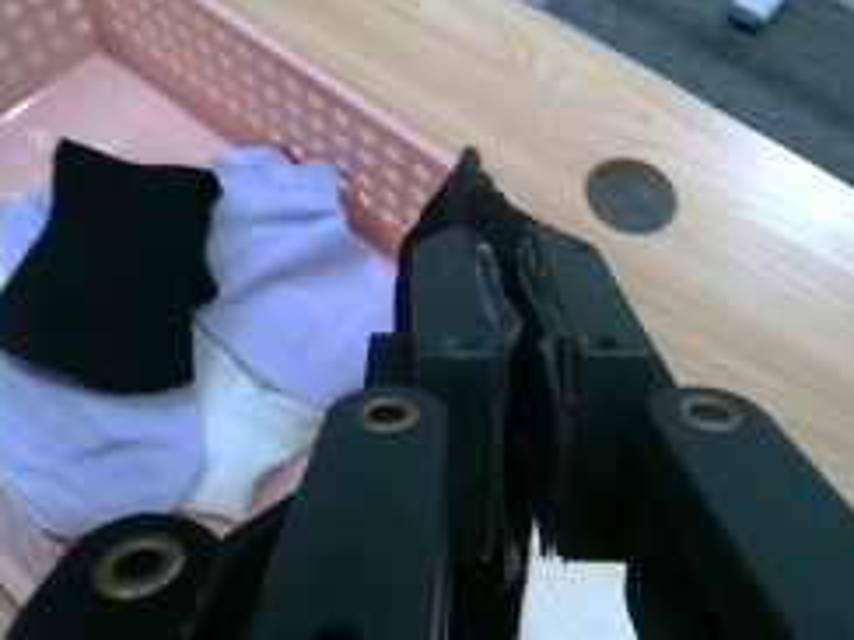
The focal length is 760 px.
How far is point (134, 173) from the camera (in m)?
0.36
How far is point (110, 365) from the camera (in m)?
0.32
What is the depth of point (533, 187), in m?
0.41
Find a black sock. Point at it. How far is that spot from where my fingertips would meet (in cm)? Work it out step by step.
Where the fingertips would meet: at (493, 292), depth ≈ 11.2 cm
Black sock: at (106, 288), depth ≈ 31.7 cm
Ahead = object depth - fingertip depth = 31.7 - 11.2 = 20.5 cm
Right of the fingertips ≈ -14.5 cm
Down from the fingertips ≈ 1.1 cm
Total distance = sqrt(ahead^2 + right^2 + down^2) = sqrt(20.5^2 + (-14.5)^2 + 1.1^2) = 25.1 cm
